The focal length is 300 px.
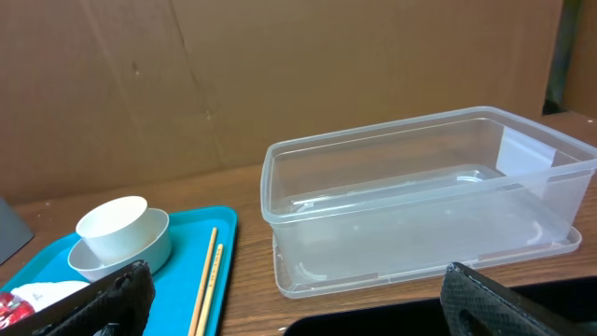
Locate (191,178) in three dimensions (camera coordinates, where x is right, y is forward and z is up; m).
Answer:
(-0.219, 0.636, -0.025)

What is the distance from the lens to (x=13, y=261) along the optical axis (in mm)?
472

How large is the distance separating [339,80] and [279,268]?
0.375 m

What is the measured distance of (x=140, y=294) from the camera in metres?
0.089

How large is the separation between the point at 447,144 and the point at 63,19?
26.13 inches

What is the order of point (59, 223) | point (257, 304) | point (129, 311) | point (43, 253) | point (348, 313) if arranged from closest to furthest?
point (129, 311)
point (348, 313)
point (257, 304)
point (43, 253)
point (59, 223)

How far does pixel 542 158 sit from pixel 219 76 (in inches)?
19.93

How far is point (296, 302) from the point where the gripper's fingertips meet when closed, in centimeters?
23.8

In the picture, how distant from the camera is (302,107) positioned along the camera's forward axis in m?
0.600

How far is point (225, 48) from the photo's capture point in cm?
54.7

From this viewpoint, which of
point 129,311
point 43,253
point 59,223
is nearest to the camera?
point 129,311

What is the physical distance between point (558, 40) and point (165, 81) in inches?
29.14

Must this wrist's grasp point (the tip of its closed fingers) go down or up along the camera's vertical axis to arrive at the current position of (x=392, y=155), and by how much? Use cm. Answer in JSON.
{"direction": "up", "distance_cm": 5.2}

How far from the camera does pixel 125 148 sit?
2.058ft

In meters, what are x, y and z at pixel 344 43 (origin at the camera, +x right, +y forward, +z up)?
(0.089, 0.549, 0.224)

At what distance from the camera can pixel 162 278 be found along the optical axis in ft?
1.227

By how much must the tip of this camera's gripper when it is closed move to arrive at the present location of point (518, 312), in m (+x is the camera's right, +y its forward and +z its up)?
(0.048, -0.031, 0.004)

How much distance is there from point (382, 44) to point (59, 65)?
595mm

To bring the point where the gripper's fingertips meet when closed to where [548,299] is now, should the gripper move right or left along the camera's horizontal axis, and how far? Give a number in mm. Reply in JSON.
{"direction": "right", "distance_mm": 194}

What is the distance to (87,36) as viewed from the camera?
52.9 cm

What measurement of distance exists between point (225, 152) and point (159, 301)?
0.349 metres

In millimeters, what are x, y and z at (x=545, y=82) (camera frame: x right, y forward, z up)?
(491, 590, 166)

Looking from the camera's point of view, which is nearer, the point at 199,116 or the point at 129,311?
the point at 129,311

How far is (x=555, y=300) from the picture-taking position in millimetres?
229

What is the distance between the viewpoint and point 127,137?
2.023 feet

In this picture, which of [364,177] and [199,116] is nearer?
[364,177]

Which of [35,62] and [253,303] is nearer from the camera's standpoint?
[253,303]
